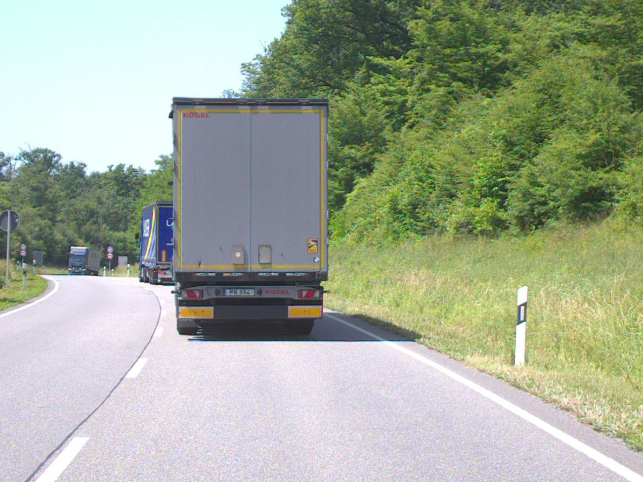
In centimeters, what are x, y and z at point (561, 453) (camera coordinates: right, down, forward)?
(179, 158, 1491)

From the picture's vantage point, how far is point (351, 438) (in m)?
15.9

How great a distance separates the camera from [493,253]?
6242cm

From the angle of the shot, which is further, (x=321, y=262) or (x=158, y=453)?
(x=321, y=262)

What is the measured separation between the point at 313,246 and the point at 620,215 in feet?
98.3

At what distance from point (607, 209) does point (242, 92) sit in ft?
101

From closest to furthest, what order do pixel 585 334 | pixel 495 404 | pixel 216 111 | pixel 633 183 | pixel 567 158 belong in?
pixel 495 404
pixel 585 334
pixel 216 111
pixel 633 183
pixel 567 158

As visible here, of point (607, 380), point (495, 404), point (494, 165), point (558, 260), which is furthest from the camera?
point (494, 165)

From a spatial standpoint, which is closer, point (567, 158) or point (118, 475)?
point (118, 475)

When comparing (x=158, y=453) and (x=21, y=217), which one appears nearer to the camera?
(x=158, y=453)

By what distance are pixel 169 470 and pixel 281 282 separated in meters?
21.7

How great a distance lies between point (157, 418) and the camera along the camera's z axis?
693 inches

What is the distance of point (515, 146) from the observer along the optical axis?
6771cm

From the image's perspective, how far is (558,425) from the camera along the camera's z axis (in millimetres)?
17334

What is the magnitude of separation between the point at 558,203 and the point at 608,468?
50548 mm

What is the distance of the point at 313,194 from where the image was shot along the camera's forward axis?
31.9 meters

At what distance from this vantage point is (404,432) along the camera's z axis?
16.6m

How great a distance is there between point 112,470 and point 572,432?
15.4 ft

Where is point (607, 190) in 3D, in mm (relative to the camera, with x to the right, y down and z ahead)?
(8765, -1549, 61319)

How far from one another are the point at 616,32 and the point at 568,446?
215 feet

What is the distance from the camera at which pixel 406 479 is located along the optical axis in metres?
13.2

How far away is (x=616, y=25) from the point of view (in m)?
76.7

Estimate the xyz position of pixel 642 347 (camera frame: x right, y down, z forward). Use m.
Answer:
(4.29, 1.41, 26.74)
